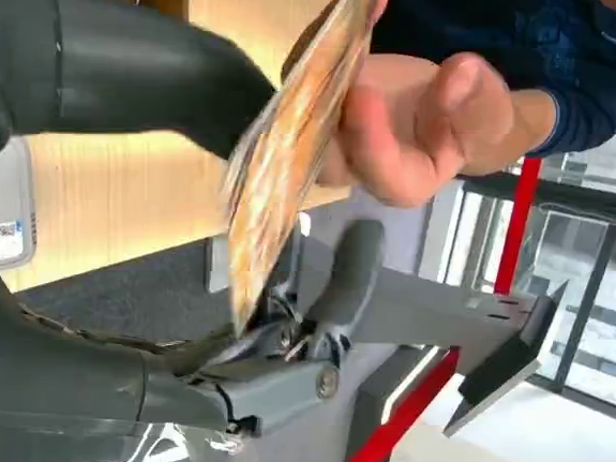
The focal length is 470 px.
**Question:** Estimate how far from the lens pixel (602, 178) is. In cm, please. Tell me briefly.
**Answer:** The distance from the camera to pixel (602, 178) is 337 cm.

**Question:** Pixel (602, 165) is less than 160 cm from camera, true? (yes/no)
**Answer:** no

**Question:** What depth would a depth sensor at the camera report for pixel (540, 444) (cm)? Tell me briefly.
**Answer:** The distance between the lens and pixel (540, 444) is 291 cm.

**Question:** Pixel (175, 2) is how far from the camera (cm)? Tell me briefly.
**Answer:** The estimated depth of pixel (175, 2) from the camera is 20 cm.

